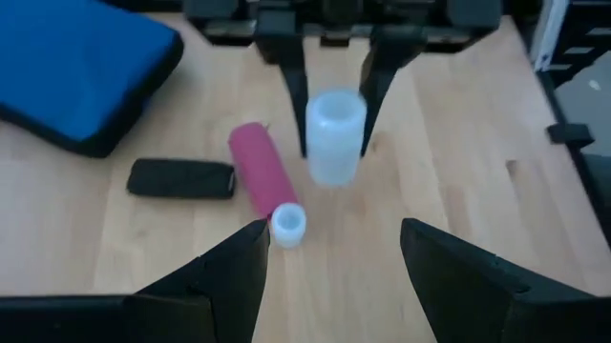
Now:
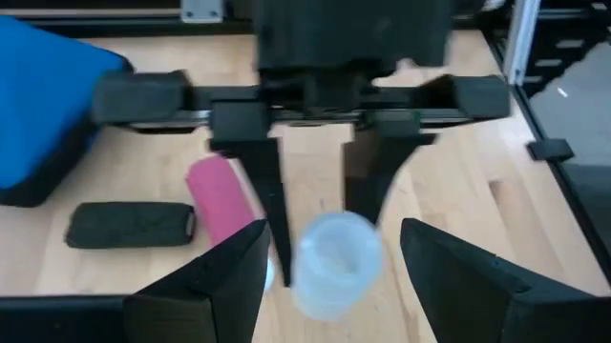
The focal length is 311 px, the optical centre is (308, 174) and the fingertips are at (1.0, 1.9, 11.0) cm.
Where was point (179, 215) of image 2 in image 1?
[223, 172]
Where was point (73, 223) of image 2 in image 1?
[132, 174]
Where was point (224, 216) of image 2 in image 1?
[260, 178]
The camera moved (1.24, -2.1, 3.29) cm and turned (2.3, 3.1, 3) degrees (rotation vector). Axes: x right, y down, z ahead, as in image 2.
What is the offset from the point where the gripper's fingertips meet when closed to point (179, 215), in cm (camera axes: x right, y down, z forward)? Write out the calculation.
Match in image 1: (223, 172)
Lens distortion: small
With the camera's turn undone = (223, 172) rotated by (-2.3, -3.1, -3) degrees = (205, 190)
Parallax in x = 205 - 179 = 26 px
Pixels from centre = 205 - 308 = -103 px
Depth = (focal length × move right - pixels from centre × move ahead) / parallax = (311 × 1.24 - (-103) × 3.29) / 26 = (385.64 - (-338.87)) / 26 = 724.51 / 26 = 27.9 cm
Right of the camera = (x - centre x) × depth / focal length = (179 - 308) × 27.9 / 311 = -11.6 cm
Down from the camera = (y - centre y) × depth / focal length = (215 - 174) × 27.9 / 311 = 3.7 cm
From the fingertips = (right, down, depth) - fingertips = (-11.6, 3.7, 27.9) - (1.0, 1.9, 11.0) = (-12.6, 1.8, 16.9) cm
Between the fingers? no
